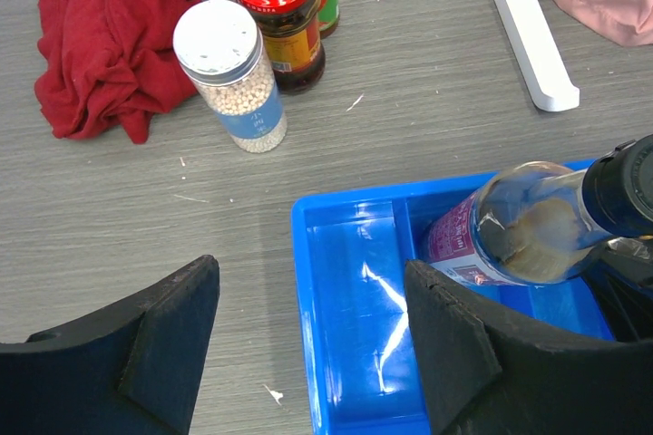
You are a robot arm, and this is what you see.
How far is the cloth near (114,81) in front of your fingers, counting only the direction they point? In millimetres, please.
Roughly 238 millimetres.
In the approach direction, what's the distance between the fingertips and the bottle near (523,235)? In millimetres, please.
Approx. 29 millimetres.
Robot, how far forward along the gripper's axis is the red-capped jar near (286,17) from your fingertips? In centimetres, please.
Roughly 21.9 centimetres.
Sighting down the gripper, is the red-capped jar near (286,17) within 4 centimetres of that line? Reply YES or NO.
YES
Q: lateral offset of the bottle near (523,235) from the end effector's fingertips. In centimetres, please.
9.9 centimetres to the right to line up with the bottle near (523,235).
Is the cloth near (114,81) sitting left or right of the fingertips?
Left for the cloth near (114,81).
